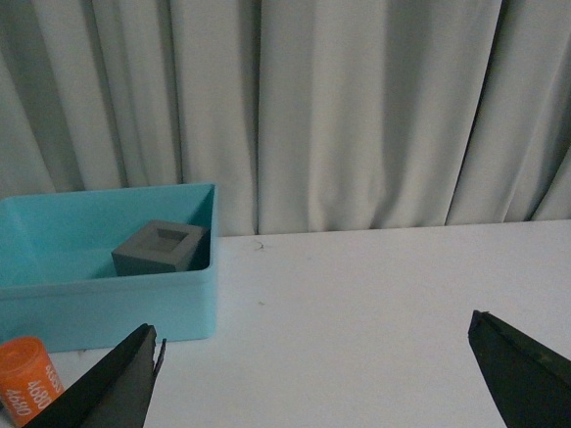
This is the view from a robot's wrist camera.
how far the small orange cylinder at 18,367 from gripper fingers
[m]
0.321 m
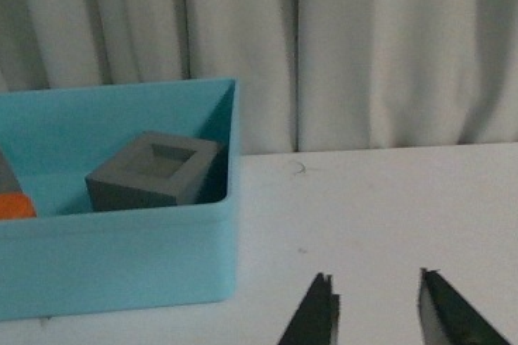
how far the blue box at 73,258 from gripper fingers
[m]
0.363 m
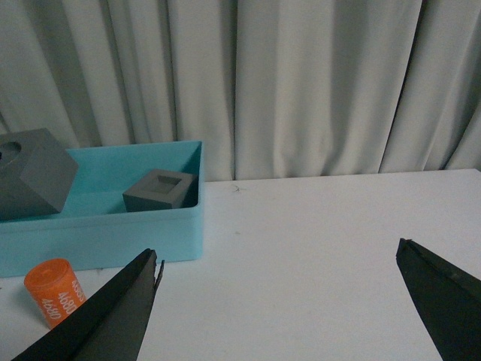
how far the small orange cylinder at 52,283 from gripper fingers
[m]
0.319 m
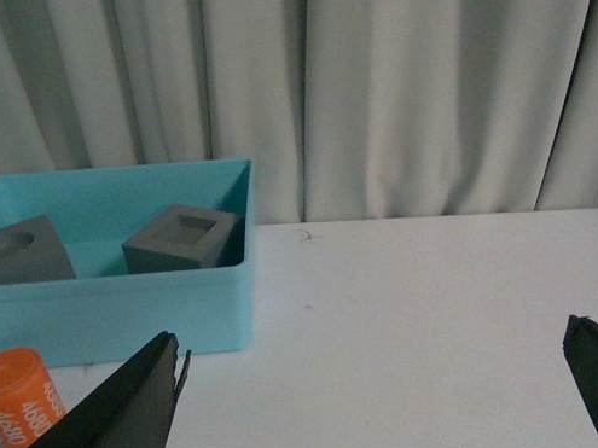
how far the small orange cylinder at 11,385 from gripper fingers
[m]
0.320 m
